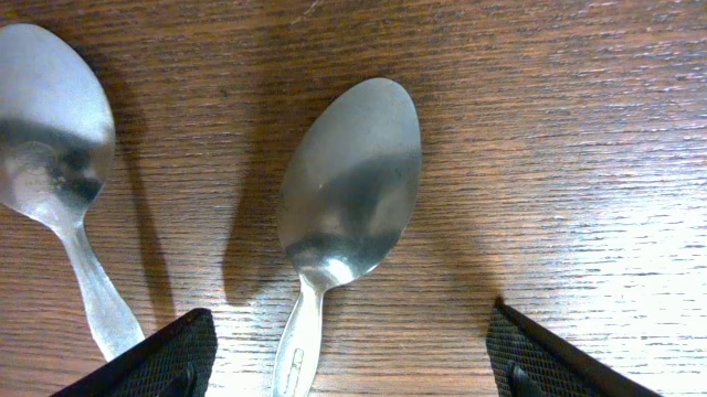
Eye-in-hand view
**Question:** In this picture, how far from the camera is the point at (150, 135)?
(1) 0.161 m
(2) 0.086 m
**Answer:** 2

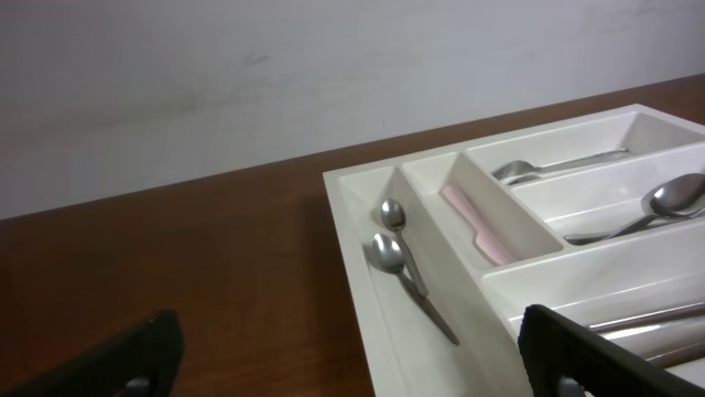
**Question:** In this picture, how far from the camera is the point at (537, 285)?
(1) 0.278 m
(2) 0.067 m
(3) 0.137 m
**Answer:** 1

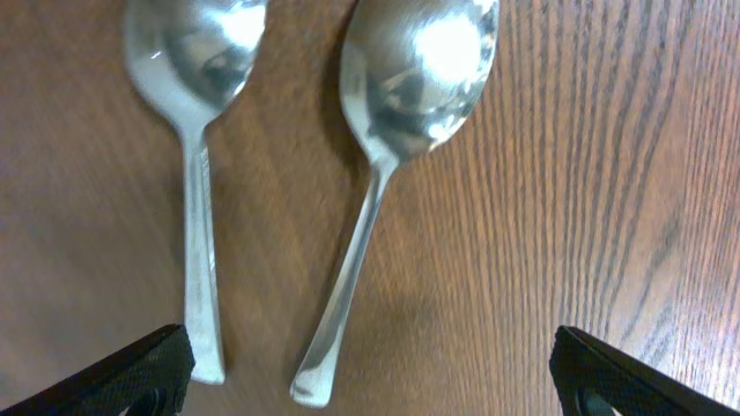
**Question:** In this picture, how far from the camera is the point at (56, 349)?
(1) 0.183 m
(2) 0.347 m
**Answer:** 1

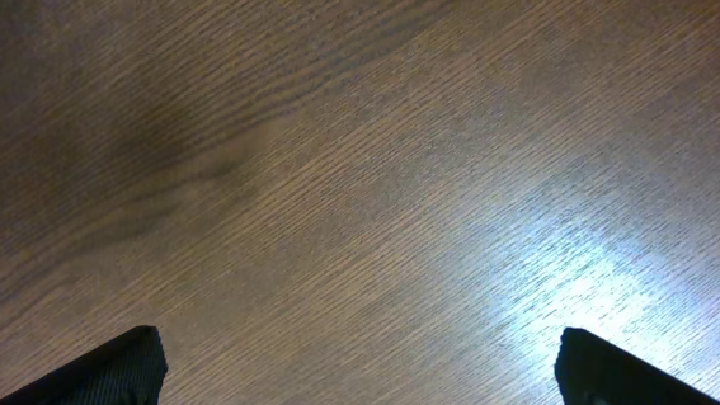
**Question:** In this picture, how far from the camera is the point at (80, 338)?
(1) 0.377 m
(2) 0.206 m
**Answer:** 2

